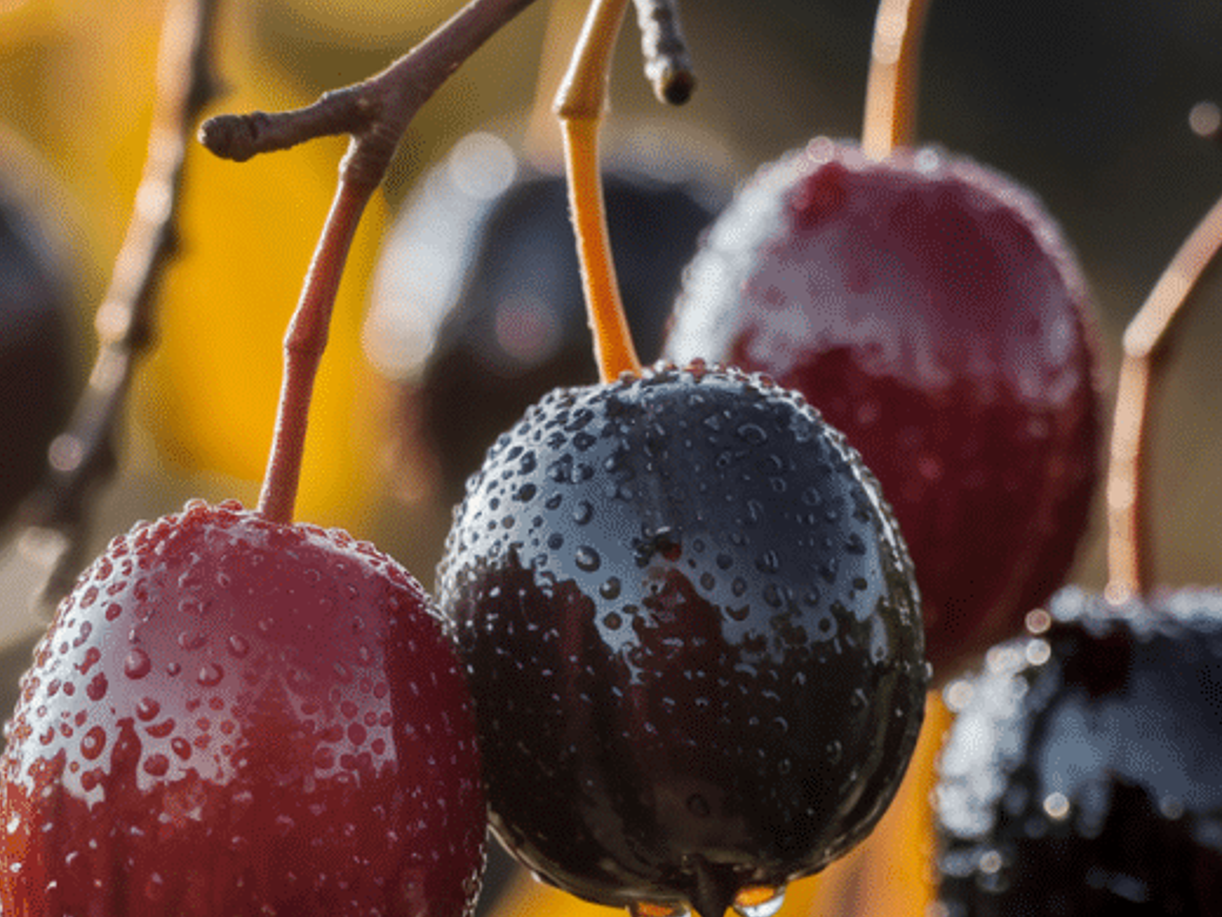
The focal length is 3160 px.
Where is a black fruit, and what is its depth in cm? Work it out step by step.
Location: (685, 638)
Opposite edges: (640, 377), (722, 913)
Span in pixels = sqrt((722 - 640)^2 + (913 - 377)^2) = 542 px
True span: about 1.3 cm
Distance from the camera = focal length * true span / span in pixels = 3160 * 1.3 / 542 = 7.6 cm
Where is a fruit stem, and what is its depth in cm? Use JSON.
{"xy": [1157, 356], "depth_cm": 9.6}
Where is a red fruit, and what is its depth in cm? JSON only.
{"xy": [238, 807], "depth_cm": 7.5}
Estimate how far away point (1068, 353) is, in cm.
8.8
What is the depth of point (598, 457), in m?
0.077
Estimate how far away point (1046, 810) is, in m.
0.090
